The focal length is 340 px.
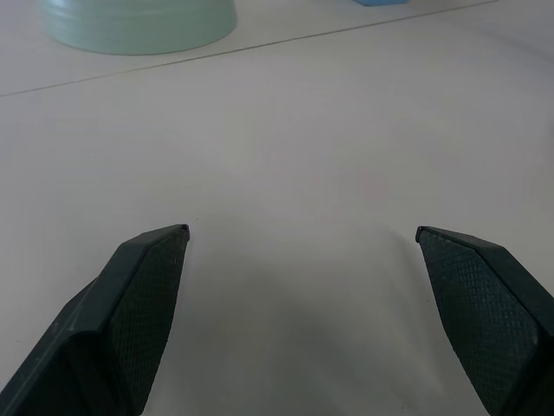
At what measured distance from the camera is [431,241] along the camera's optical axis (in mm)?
95

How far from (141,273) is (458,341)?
7.1cm

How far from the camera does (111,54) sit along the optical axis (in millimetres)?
232

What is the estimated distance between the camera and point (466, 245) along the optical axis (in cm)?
7.9

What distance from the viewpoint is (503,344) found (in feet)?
0.207

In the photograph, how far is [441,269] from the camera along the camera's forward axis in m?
0.089

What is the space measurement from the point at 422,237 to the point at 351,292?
28 mm

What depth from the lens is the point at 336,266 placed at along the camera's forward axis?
0.381 ft

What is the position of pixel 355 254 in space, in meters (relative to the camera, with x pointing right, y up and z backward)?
(0.027, -0.016, -0.120)

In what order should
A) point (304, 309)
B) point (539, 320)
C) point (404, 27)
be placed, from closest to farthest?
1. point (539, 320)
2. point (304, 309)
3. point (404, 27)

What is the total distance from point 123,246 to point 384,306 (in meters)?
0.079

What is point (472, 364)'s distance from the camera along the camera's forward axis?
7.1 centimetres

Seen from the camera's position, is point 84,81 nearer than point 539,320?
No

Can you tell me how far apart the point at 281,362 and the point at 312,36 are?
24.6cm

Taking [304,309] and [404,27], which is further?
[404,27]

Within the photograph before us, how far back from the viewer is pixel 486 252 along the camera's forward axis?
0.243 feet

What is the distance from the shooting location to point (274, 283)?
11.0 cm

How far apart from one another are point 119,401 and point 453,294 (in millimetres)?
75

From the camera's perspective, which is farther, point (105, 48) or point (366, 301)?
point (105, 48)

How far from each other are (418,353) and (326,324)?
0.027 meters

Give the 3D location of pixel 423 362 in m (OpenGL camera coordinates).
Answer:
(0.042, -0.044, -0.096)

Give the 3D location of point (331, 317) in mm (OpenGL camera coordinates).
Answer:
(17, -33, -105)

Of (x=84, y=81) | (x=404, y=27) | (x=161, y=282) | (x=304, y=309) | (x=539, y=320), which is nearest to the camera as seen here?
(x=539, y=320)
